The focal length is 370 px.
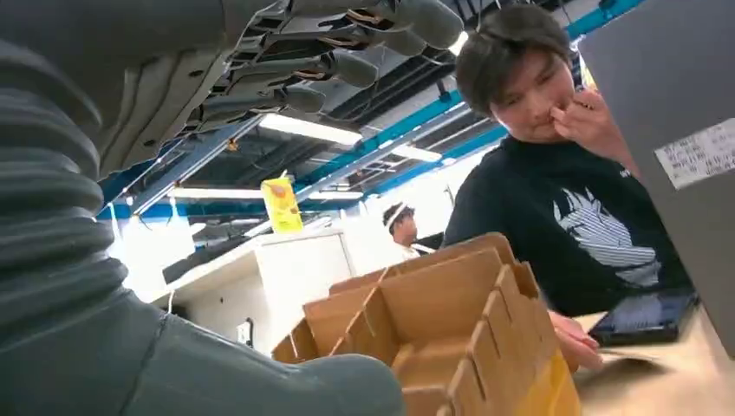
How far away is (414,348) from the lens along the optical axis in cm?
26.4

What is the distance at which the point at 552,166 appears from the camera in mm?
682

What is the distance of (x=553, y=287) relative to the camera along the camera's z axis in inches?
24.66

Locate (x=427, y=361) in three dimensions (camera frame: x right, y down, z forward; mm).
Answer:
(34, 99, 250)

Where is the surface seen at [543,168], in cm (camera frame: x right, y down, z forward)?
(30.8, -8.5, 68.5)

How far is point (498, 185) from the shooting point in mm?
701

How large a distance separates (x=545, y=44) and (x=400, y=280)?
0.544 metres

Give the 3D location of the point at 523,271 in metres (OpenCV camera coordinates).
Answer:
(0.090, 0.035, 0.229)

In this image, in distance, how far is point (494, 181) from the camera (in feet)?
2.326

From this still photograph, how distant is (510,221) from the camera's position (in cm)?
66.6

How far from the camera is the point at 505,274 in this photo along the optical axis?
0.680ft

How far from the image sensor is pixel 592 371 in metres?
0.315

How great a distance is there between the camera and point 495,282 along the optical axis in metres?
0.221
